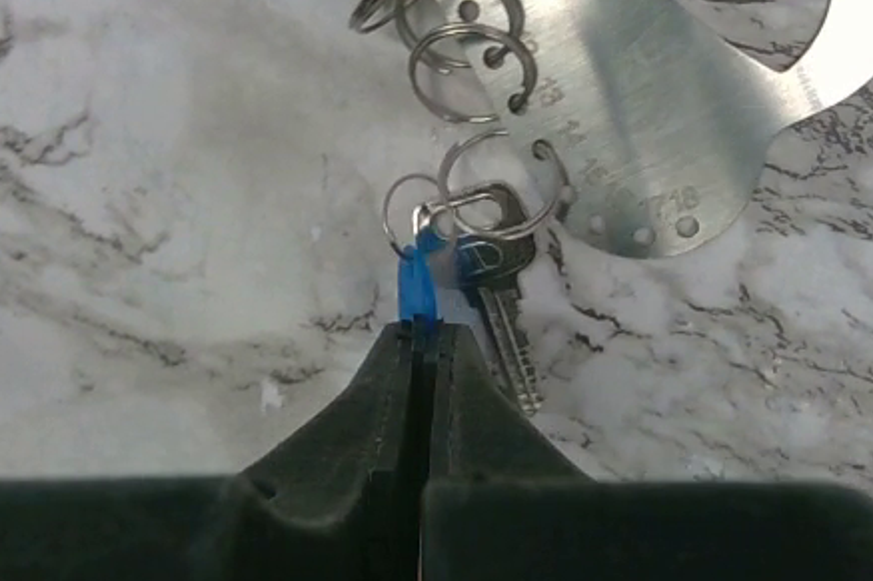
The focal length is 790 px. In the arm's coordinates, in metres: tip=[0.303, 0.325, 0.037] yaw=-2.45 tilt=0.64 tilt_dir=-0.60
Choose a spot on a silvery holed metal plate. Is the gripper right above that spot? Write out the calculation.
Silvery holed metal plate: pixel (658, 114)
Going straight down, the gripper lands at: (460, 306)
Gap right in the image ≈ 0.040 m
Gap up in the image ≈ 0.040 m
Image right, in the arm's axes = (cos(yaw), sin(yaw)) = (cos(-2.45), sin(-2.45)) = (-0.770, -0.638)
Image up, in the arm's axes = (-sin(yaw), cos(yaw)) = (0.638, -0.770)
Move = gap right × image right + gap up × image up = 0.040 × (-0.770, -0.638) + 0.040 × (0.638, -0.770) = (-0.005, -0.056) m
New position = tip + move = (0.303, 0.325) + (-0.005, -0.056) = (0.298, 0.269) m
Length of the move = √((-0.005)² + (-0.056)²) = 0.056 m
Lined up (within 0.02 m)? 0.056 ≥ 0.02, so no
